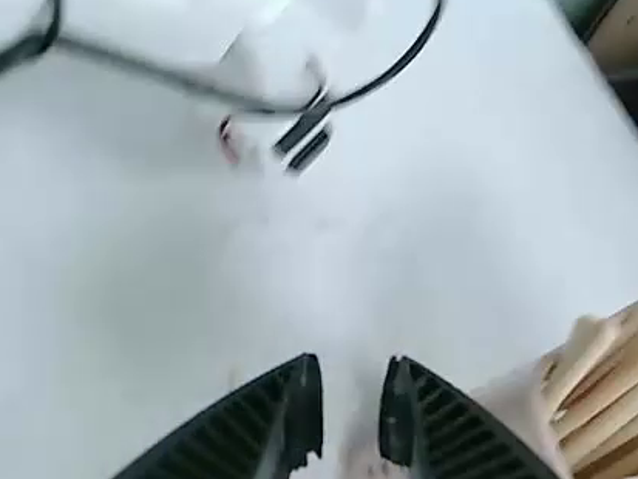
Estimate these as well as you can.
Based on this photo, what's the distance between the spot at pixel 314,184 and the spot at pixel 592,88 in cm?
23.7 centimetres
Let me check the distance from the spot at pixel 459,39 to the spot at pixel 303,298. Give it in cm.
22.3 centimetres
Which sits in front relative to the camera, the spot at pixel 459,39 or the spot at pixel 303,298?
The spot at pixel 303,298
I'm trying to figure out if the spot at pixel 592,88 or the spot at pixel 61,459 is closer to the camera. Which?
The spot at pixel 61,459
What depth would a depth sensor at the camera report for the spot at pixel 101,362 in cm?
29.7 centimetres
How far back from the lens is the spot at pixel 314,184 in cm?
37.0 centimetres
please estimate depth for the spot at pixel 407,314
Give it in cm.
35.5 centimetres
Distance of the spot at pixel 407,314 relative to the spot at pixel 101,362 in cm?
14.9 centimetres
